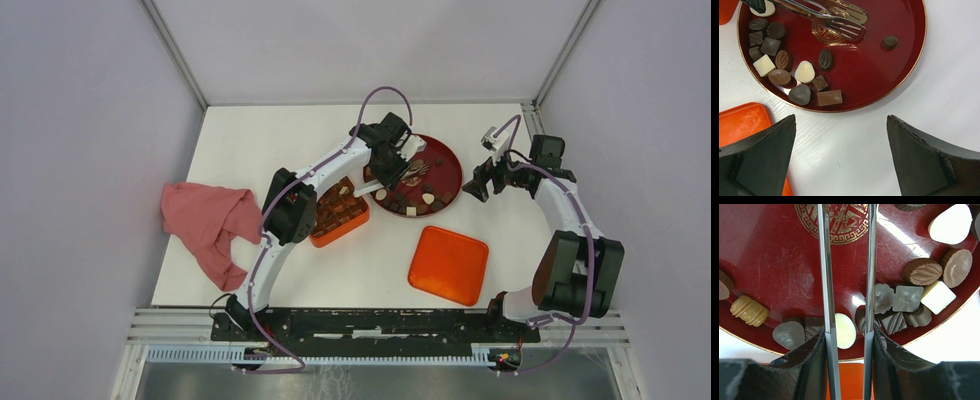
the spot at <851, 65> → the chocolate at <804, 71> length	7.5 centimetres
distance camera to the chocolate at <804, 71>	26.8 centimetres
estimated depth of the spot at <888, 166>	26.8 centimetres
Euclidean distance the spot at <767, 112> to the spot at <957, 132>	30.1 centimetres
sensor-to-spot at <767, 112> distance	27.8 centimetres
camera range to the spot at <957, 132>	27.9 centimetres
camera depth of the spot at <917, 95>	28.7 centimetres
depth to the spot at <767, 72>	26.9 centimetres
